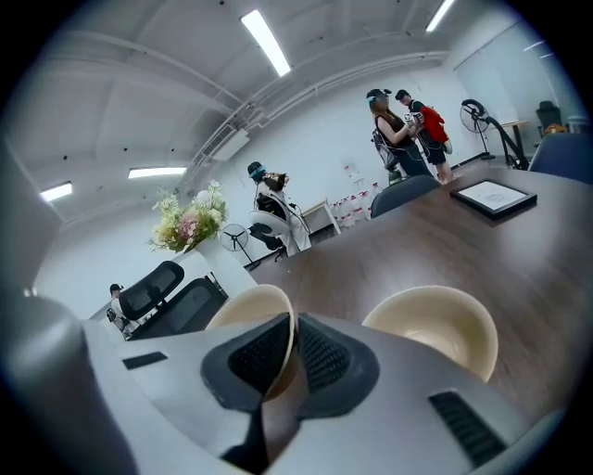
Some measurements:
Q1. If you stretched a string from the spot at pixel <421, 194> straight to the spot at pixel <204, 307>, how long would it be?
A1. 122.9 cm.

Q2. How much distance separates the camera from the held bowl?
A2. 13.9 cm.

